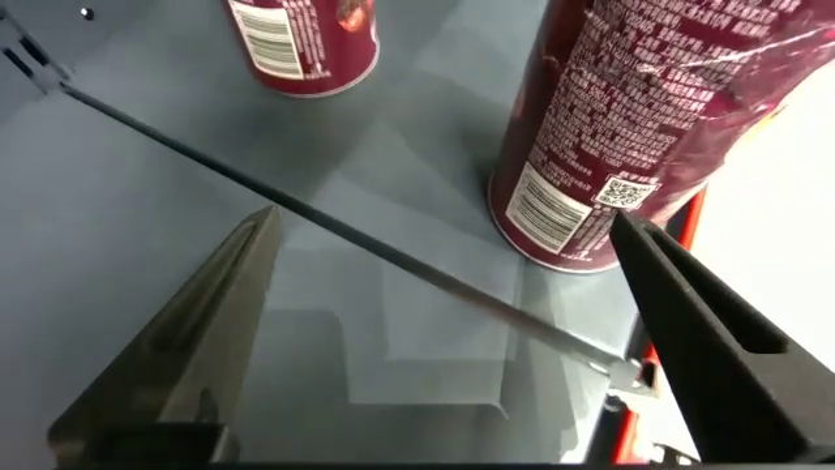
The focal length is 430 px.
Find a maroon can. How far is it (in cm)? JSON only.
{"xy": [308, 38], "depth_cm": 18.1}
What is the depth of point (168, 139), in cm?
20.1
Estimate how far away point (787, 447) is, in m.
0.070
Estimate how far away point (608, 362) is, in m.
0.153
